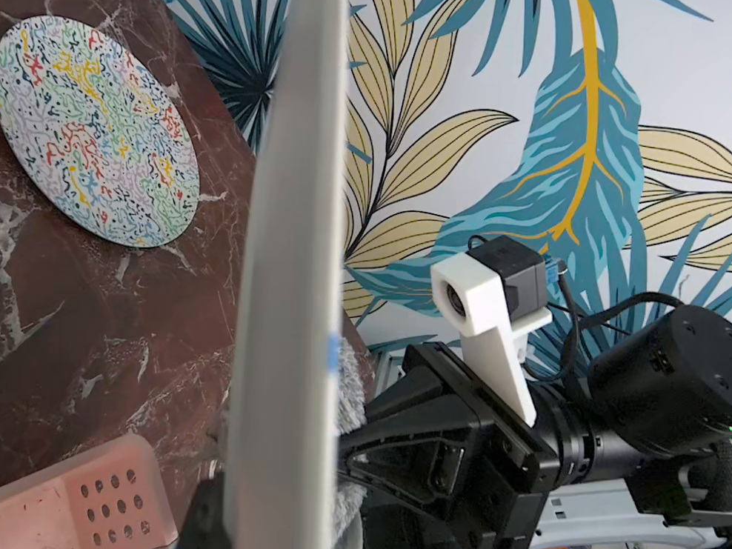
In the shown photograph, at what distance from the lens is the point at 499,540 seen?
29.3cm

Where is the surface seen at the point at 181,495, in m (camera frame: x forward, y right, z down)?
(0.420, -0.159, 0.176)

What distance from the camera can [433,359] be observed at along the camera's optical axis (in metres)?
0.335

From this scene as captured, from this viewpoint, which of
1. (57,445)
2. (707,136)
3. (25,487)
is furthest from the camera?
(707,136)

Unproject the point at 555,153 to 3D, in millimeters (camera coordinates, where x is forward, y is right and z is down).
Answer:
(726, 237, -154)

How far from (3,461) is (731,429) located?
408 millimetres

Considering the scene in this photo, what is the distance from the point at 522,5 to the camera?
65.6 cm

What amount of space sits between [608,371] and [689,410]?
39mm

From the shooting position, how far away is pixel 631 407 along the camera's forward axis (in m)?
0.320

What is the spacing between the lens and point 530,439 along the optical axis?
0.291 metres

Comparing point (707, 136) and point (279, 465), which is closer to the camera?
point (279, 465)

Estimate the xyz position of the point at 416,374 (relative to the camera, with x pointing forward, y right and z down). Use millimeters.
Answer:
(324, 26, 54)

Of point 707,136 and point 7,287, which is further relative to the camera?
point 707,136

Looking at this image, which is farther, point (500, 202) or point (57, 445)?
point (500, 202)

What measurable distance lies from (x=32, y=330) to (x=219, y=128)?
16.66 inches

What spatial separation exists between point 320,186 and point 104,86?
537mm

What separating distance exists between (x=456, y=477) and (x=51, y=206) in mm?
361

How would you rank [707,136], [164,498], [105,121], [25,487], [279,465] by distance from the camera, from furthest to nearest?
[707,136] → [105,121] → [164,498] → [25,487] → [279,465]

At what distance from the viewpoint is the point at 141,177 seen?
49.1cm

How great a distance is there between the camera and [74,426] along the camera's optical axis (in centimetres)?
34.7

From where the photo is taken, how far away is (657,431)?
1.038 feet

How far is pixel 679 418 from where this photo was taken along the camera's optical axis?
307 millimetres

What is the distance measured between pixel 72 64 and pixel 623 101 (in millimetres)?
651
